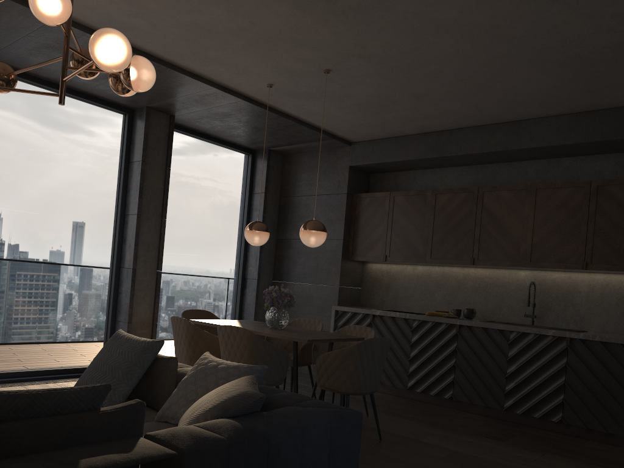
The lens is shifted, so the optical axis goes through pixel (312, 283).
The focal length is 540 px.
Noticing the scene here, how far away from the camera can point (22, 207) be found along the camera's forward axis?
531 cm

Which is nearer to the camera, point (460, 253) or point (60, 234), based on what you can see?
point (60, 234)

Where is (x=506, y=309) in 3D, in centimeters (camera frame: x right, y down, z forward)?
(217, 29, 598)

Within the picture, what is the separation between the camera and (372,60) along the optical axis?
4385mm

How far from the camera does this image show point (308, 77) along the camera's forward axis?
4.85 metres

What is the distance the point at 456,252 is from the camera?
19.8 feet

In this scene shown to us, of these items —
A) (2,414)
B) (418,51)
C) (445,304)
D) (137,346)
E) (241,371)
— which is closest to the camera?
(2,414)

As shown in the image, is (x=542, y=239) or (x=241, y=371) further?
(x=542, y=239)

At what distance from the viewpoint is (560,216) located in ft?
17.5

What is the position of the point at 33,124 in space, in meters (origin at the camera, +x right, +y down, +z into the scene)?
(-2.76, -1.58, 5.34)

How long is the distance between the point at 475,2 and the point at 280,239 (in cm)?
461

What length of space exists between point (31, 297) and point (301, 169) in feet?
12.3

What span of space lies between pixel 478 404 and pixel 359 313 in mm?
1763

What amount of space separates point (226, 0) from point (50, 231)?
124 inches

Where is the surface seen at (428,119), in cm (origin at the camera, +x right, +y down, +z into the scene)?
(124, -175, 574)

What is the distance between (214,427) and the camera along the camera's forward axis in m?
2.13

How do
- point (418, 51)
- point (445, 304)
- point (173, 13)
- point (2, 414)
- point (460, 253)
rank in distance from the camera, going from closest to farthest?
point (2, 414) → point (173, 13) → point (418, 51) → point (460, 253) → point (445, 304)

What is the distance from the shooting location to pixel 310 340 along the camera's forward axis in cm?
413

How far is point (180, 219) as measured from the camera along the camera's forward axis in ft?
22.1

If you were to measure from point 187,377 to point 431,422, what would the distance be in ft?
9.32

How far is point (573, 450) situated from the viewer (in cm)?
449

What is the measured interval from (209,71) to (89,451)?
403 cm

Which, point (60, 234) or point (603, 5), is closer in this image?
point (603, 5)
